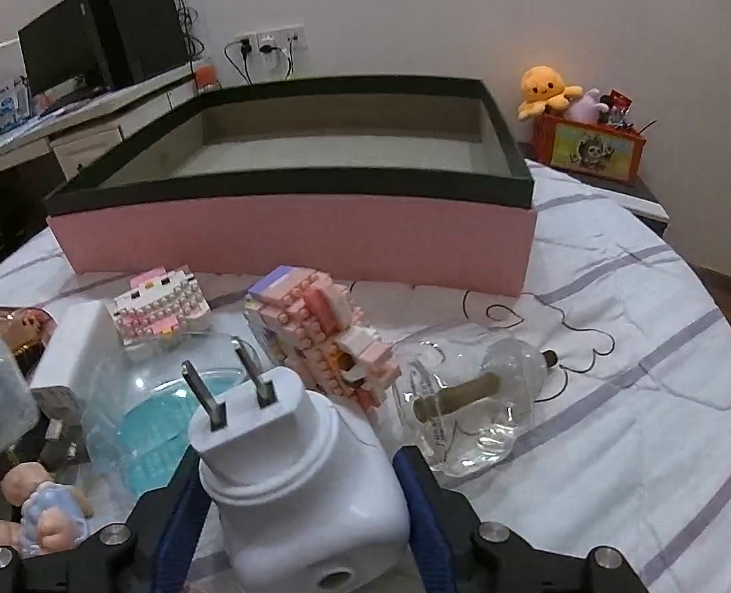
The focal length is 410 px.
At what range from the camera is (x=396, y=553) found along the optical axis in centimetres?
8.0

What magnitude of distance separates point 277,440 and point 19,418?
81 millimetres

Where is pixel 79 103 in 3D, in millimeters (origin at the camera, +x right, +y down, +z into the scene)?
(-908, -697, 1032)

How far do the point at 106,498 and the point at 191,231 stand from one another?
130mm

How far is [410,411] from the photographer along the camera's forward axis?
13.0 cm

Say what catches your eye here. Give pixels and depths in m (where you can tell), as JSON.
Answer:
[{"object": "doll", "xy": [48, 517], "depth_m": 0.067}, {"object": "glass bottle", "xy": [470, 409]}, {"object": "white plug adapter", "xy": [303, 496], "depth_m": 0.072}, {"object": "round table", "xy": [611, 430], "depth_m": 0.124}]

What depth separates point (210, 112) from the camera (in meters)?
0.360

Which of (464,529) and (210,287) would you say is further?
(210,287)

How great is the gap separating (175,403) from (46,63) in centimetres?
176.6

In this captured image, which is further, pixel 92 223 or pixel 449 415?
pixel 92 223

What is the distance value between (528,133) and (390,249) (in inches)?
48.57

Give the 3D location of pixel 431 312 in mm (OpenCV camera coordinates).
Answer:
(28, 7, 173)

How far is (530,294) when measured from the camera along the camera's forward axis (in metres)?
0.181

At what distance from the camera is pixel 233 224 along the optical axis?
183 millimetres

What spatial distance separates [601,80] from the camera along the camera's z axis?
0.989m

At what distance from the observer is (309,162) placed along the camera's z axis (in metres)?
0.301

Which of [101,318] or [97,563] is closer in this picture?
[97,563]

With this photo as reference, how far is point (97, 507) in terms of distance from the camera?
10.6cm
